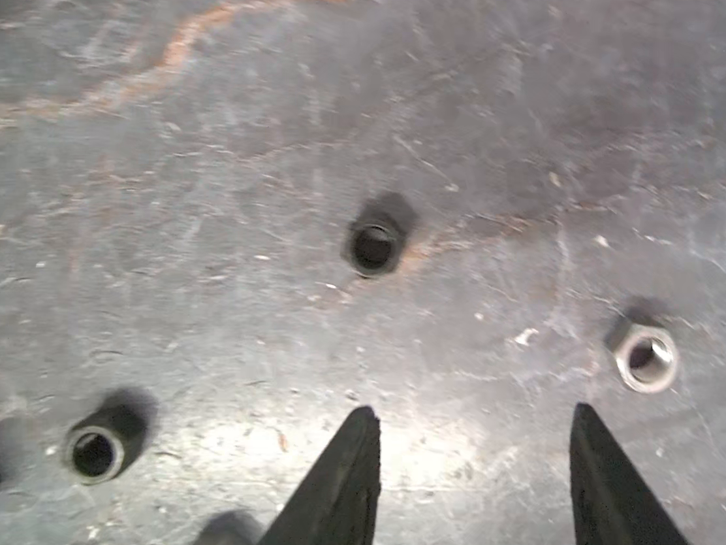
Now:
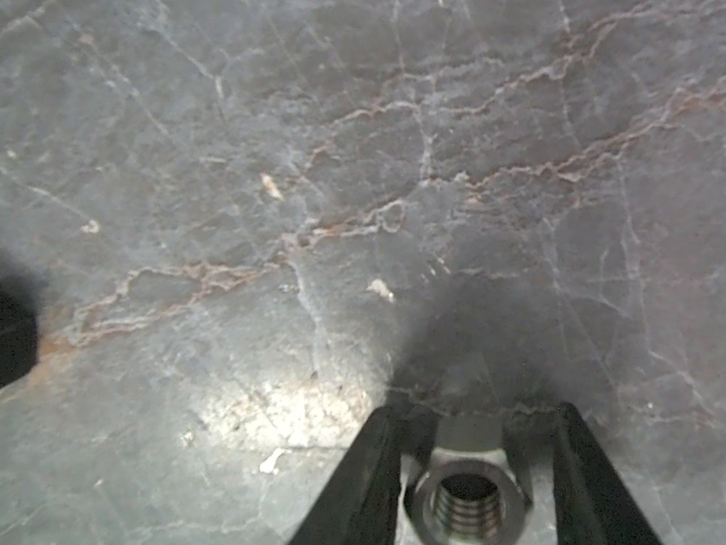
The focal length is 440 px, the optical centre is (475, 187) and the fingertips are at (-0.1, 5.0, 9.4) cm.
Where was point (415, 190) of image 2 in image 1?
[628, 191]
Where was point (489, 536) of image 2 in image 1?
[657, 376]
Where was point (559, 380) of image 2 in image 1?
[687, 303]
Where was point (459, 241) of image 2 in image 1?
[646, 220]
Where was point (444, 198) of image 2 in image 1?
[642, 197]
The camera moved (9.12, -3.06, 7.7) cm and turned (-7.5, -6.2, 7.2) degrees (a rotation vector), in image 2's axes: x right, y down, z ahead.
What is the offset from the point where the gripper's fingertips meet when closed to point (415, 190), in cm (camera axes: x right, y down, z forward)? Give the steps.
In image 1: (628, 191)
Lens distortion: small
Without the rotation = (628, 191) rotated by (7.5, 6.2, -7.2) degrees = (681, 109)
Shift in x = 681 - 415 = 266 px
Pixels from centre = 681 - 475 = 206 px
Depth = (focal length * move right - pixels from centre * move ahead) / shift = (440 * 9.12 - 206 * 7.7) / 266 = (4012.8 - 1586.2) / 266 = 2426.6 / 266 = 9.1 cm
Right of the camera = (x - centre x) * depth / focal length = (415 - 475) * 9.1 / 440 = -1.2 cm
Down from the camera = (y - centre y) * depth / focal length = (190 - 187) * 9.1 / 440 = 0.1 cm
Offset = (right, down, depth) - fingertips = (-1.2, 0.1, 9.1) - (-0.1, 5.0, 9.4) = (-1.1, -4.9, -0.3) cm
Between the fingers? no
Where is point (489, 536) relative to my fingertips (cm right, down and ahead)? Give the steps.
In image 1: (657, 376)
Lens distortion: small
Without the rotation = (657, 376) rotated by (7.5, 6.2, -7.2) degrees = (725, 292)
Shift in y = 292 - 536 = -244 px
Pixels from centre = 292 - 187 = 105 px
Depth = (focal length * move down - pixels from centre * move ahead) / shift = (440 * (-3.06) - 105 * 7.7) / (-244) = (-1346.4 - 808.5) / (-244) = -2154.9 / (-244) = 8.8 cm
Right of the camera ≈ 0.3 cm
Down from the camera ≈ 6.6 cm
Offset = (right, down, depth) - fingertips = (0.3, 6.6, 8.8) - (-0.1, 5.0, 9.4) = (0.4, 1.6, -0.6) cm
Between the fingers? maybe
